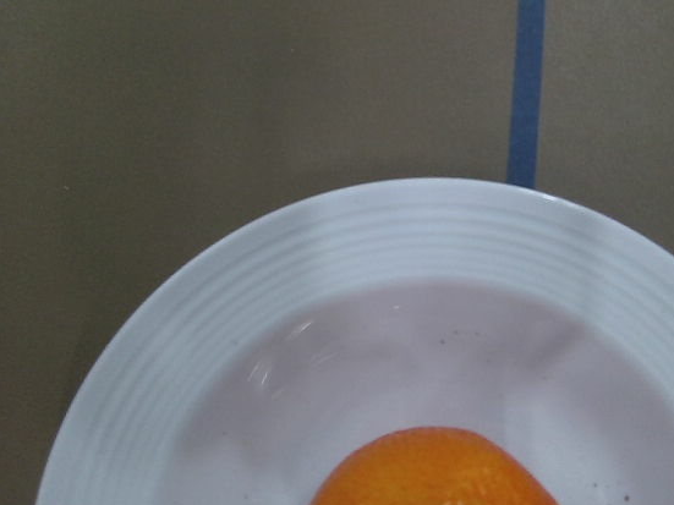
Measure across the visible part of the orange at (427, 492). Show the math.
True size ≈ 5.9 cm
Endpoints: (318, 492), (547, 492)
Size in the image = 547 − 318 = 229 px
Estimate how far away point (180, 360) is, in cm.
16.1
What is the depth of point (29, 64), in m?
0.204
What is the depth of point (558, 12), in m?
0.201
